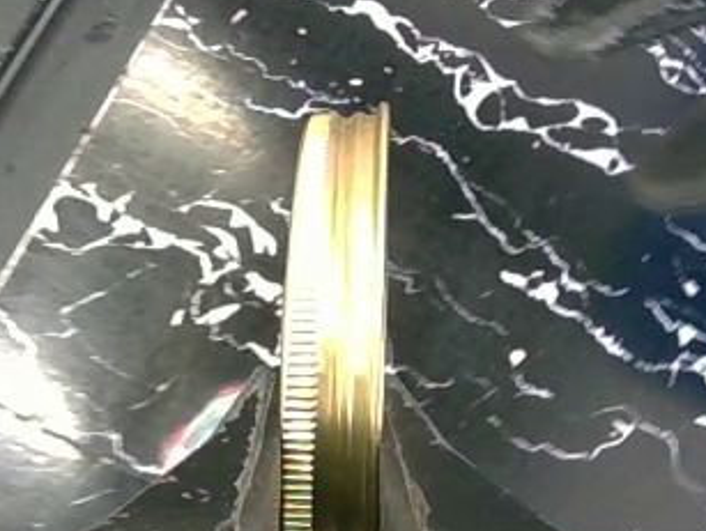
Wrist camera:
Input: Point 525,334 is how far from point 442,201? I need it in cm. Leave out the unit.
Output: 6.7
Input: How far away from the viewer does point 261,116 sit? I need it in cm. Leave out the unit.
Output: 36.3
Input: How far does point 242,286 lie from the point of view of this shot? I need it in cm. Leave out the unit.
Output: 35.5
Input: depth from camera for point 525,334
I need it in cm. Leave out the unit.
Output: 38.3
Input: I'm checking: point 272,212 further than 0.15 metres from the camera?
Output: yes
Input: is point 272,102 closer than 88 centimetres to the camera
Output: yes
